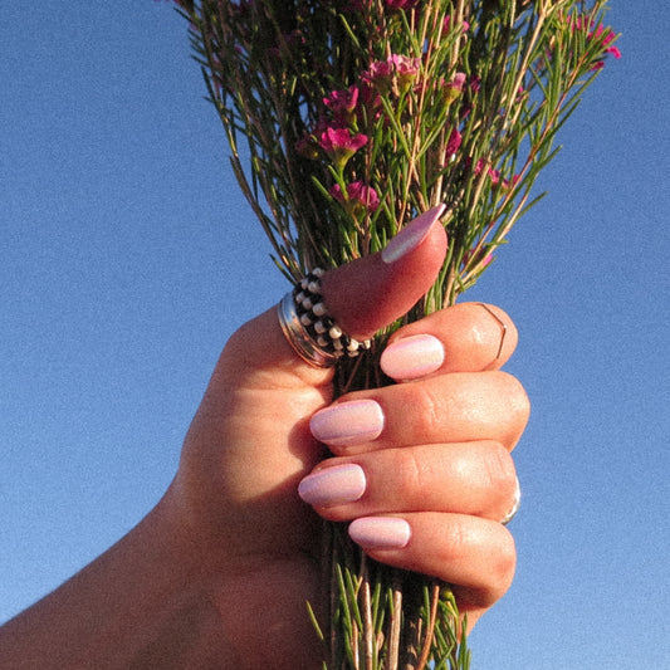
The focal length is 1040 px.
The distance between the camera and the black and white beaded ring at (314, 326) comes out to 23.8 cm.
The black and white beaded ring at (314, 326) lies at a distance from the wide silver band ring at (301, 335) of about 0.4 cm.
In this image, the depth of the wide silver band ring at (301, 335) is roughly 24.0 cm.
